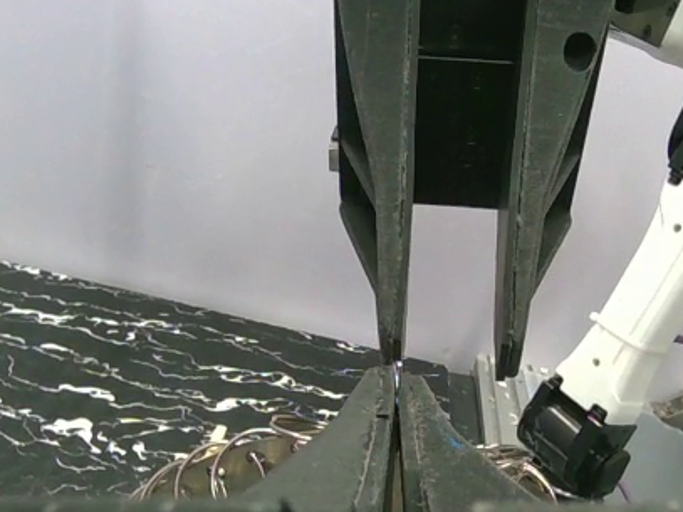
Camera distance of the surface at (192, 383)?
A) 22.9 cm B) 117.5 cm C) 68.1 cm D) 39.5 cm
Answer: C
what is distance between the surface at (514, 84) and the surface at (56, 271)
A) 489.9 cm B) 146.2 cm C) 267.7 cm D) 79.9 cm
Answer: D
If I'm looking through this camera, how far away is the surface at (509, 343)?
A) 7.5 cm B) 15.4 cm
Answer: B
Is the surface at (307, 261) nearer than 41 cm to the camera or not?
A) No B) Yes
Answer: A
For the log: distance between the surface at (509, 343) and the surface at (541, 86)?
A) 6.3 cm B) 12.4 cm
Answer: A
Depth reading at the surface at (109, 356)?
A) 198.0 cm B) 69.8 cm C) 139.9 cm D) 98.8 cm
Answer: B
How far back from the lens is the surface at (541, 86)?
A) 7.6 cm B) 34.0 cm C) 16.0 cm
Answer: C
